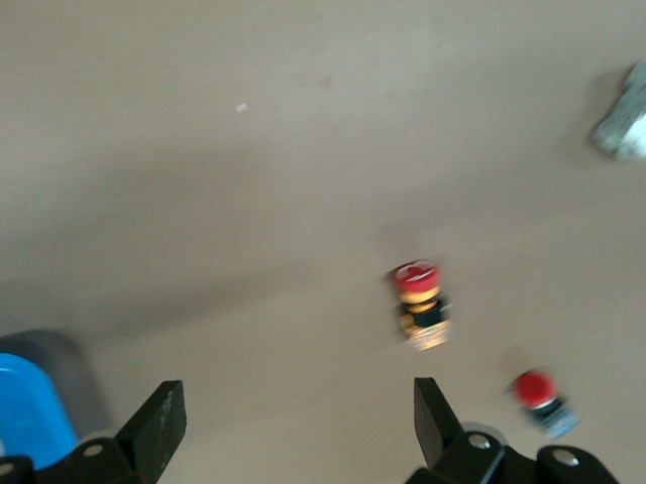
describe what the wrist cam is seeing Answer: Two black gripper fingers over a plain beige-grey surface with two red-topped button-like parts, a bright blue object at the lower left and a shiny grey-green item at the right edge.
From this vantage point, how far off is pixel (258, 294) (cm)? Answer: 34.8
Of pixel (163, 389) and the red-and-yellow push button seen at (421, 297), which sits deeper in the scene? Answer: red-and-yellow push button seen at (421, 297)
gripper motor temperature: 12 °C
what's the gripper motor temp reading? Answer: 12 °C
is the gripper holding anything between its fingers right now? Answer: No, there's nothing between the fingers.
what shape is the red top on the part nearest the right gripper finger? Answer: round, like a dome
